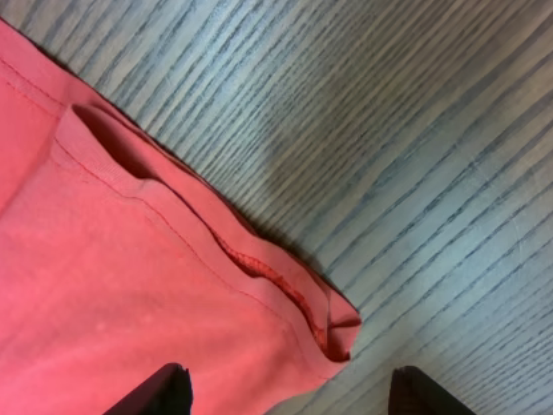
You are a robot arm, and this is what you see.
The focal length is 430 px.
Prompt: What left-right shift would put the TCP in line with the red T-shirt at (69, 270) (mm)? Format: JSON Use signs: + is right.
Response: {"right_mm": -102}

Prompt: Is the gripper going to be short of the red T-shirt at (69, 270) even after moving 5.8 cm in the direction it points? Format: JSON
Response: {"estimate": true}

